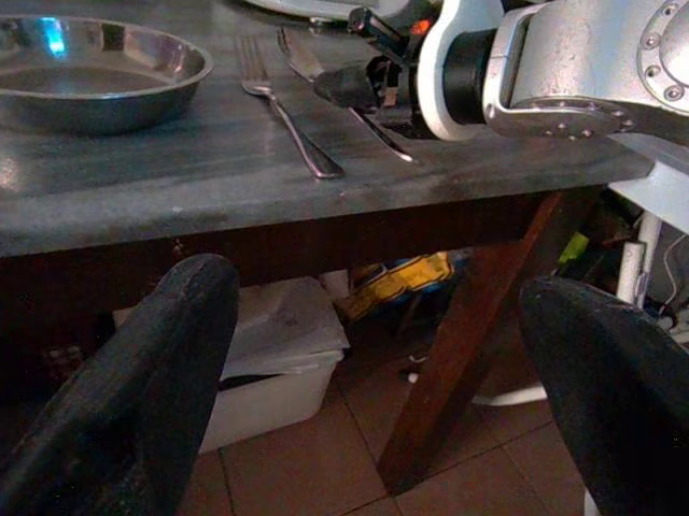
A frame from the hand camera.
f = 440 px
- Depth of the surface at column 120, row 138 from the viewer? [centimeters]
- 25 cm.
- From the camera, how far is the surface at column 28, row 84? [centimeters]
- 27 cm.
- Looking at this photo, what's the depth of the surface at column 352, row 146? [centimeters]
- 28 cm.
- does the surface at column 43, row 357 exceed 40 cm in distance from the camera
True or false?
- True.
